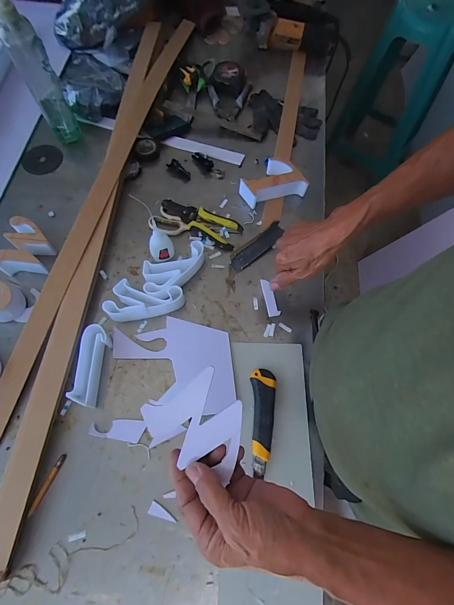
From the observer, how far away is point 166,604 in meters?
0.409

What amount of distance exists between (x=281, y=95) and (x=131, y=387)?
0.820 metres

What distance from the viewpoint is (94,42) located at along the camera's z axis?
82.9cm

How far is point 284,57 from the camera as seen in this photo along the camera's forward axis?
90.6 cm

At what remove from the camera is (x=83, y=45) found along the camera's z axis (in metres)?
0.830

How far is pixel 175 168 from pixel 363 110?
1574 mm

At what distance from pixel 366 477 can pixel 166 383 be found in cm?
32.6

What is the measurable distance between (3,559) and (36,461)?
0.380ft

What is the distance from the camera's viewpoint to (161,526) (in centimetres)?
44.2

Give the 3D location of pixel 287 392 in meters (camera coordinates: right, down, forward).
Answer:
(0.103, 0.153, 0.518)

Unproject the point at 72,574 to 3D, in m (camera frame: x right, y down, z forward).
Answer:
(-0.211, 0.372, 0.417)

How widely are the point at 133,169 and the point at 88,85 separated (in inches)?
11.00

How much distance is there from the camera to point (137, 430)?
0.487 metres

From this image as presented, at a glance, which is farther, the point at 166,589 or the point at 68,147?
the point at 68,147

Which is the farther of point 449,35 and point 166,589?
point 449,35

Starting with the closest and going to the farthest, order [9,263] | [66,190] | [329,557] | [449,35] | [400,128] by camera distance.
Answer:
[329,557]
[9,263]
[66,190]
[449,35]
[400,128]

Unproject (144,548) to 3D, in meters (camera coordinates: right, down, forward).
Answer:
(-0.116, 0.346, 0.430)

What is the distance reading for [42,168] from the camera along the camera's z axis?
27.56 inches

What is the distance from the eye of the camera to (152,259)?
616 mm

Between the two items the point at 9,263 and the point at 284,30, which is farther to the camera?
the point at 284,30

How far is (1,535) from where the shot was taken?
0.418 m

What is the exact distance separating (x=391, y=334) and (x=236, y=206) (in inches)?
19.11

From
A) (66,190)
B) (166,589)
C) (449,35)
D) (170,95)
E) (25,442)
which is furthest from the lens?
(449,35)
